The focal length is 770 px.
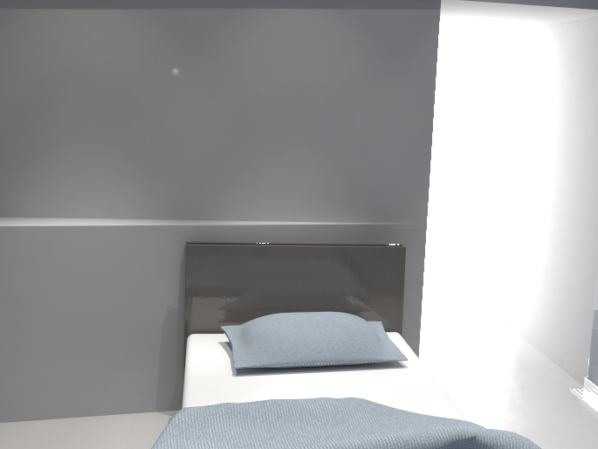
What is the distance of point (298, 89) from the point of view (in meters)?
3.69

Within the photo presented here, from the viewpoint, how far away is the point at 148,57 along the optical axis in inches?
141

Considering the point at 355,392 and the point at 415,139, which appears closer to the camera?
the point at 355,392

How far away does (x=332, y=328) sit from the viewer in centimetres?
324

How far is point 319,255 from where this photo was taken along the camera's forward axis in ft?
11.9

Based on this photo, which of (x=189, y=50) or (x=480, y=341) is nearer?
(x=189, y=50)

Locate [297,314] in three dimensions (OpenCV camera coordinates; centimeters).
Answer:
(-1, 39, 332)

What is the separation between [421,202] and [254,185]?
2.75 feet

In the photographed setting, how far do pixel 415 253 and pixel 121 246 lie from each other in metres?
1.43

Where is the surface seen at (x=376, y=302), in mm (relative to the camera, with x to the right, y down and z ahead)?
(371, 372, 3682)

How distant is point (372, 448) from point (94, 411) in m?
1.92

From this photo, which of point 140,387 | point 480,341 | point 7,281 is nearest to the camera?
point 7,281

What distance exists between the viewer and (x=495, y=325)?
17.3ft

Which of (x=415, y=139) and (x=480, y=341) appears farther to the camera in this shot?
(x=480, y=341)

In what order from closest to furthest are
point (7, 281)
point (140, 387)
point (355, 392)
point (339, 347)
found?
point (355, 392), point (339, 347), point (7, 281), point (140, 387)

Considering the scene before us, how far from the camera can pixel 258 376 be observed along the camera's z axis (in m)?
3.06

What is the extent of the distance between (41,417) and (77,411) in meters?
0.16

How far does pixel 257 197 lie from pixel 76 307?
3.19 ft

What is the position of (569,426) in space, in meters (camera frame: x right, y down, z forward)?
(1.30, 0.97, 3.68)

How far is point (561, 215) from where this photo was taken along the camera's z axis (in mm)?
4479

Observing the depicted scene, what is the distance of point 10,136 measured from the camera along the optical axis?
11.7 feet

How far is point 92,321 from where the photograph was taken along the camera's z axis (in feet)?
11.8

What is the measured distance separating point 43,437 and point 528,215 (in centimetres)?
316
